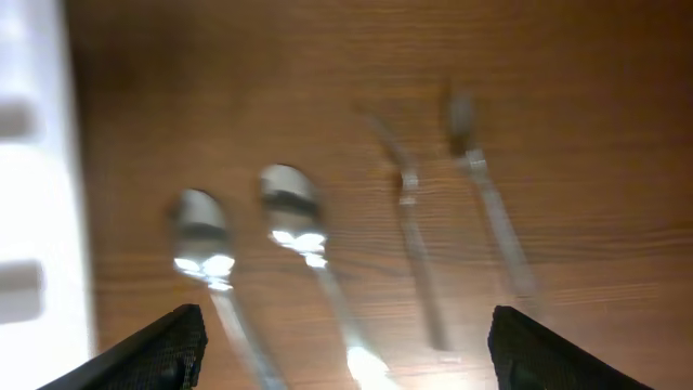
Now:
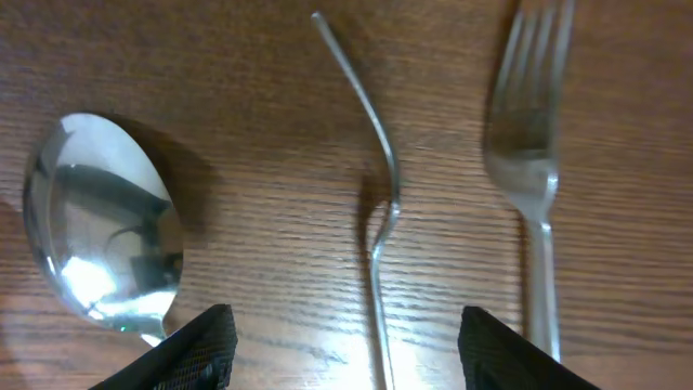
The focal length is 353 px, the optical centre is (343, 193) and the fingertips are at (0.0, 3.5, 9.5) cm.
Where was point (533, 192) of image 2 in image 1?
[475, 169]
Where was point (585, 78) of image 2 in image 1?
[486, 117]
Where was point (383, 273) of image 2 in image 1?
[412, 223]
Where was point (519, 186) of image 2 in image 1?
[465, 168]
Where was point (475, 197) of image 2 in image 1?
[447, 178]
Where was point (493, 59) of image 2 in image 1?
[439, 115]
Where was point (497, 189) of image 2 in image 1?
[457, 173]
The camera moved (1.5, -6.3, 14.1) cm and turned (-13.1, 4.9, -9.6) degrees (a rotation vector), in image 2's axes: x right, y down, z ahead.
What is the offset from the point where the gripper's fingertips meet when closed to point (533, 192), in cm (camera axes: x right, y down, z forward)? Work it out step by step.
In image 1: (475, 169)
Lens distortion: small
With the camera's turn undone = (475, 169) rotated by (13.1, -4.9, 9.6) degrees = (454, 108)
Shift in y = 108 − 192 = -84 px
Pixels from centre = 108 − 193 = -85 px
Depth = (focal length × move down − pixels from centre × move ahead) ÷ shift = (353 × (-6.3) − (-85) × 14.1) ÷ (-84) = (-2223.9 − (-1198.5)) ÷ (-84) = -1025.4 ÷ (-84) = 12.2 cm
Right of the camera = (x − centre x) × depth ÷ focal length = (533 − 343) × 12.2 ÷ 353 = 6.6 cm
Down from the camera = (y − centre y) × depth ÷ focal length = (192 − 193) × 12.2 ÷ 353 = 0.0 cm
Offset = (right, down, depth) − fingertips = (6.6, 0.0, 12.2) − (0.0, 3.5, 9.5) = (6.6, -3.5, 2.7) cm
Between the fingers? no
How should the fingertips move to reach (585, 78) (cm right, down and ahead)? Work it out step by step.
In image 1: (486, 117)
Lens distortion: small
With the camera's turn undone = (486, 117) rotated by (13.1, -4.9, 9.6) degrees = (478, 55)
Shift in x = 478 − 585 = -107 px
Pixels from centre = 478 − 343 = 135 px
Depth = (focal length × move right − pixels from centre × move ahead) ÷ shift = (353 × 1.5 − 135 × 14.1) ÷ (-107) = (529.5 − 1903.5) ÷ (-107) = -1374 ÷ (-107) = 12.8 cm
Right of the camera = (x − centre x) × depth ÷ focal length = (585 − 343) × 12.8 ÷ 353 = 8.8 cm
Down from the camera = (y − centre y) × depth ÷ focal length = (78 − 193) × 12.8 ÷ 353 = -4.2 cm
Offset = (right, down, depth) − fingertips = (8.8, -4.2, 12.8) − (0.0, 3.5, 9.5) = (8.8, -7.7, 3.3) cm
Between the fingers? no
